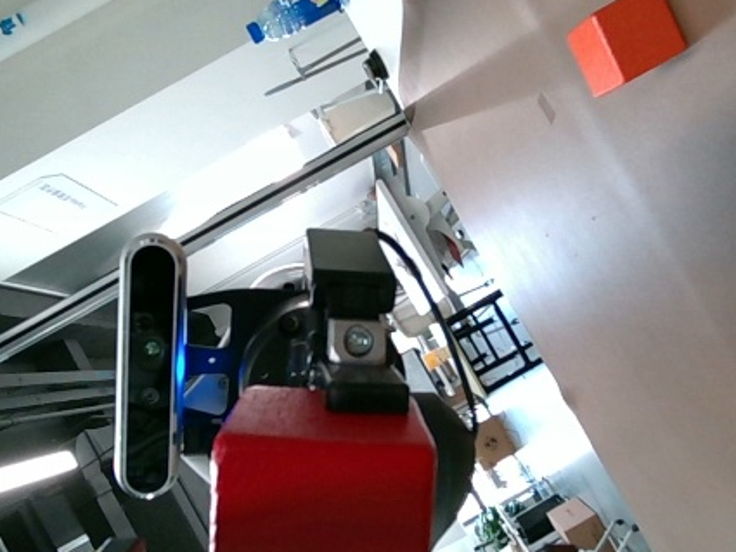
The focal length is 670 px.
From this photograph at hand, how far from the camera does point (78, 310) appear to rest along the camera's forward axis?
54.41 inches

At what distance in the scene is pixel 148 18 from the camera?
2731 millimetres

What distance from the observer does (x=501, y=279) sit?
1.324 metres

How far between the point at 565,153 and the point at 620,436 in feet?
1.915

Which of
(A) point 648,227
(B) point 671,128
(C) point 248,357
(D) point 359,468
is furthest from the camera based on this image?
(A) point 648,227

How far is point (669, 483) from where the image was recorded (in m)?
0.945

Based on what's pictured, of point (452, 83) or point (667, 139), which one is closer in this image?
point (667, 139)

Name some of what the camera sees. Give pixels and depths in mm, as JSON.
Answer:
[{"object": "red block", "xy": [321, 535], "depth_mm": 189}]

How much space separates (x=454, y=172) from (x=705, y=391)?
683mm

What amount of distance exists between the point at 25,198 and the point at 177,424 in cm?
298.5

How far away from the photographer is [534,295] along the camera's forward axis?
1146 mm

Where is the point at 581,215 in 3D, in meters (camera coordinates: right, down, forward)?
(0.243, -0.068, 0.758)

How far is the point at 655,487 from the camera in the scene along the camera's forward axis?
1.027 m

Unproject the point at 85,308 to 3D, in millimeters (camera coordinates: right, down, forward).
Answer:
(-573, 68, 1381)

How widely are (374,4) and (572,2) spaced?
69.5 centimetres

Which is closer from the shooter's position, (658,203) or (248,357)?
(248,357)

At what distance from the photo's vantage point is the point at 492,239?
123.1cm

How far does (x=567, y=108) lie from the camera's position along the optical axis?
65.0 cm
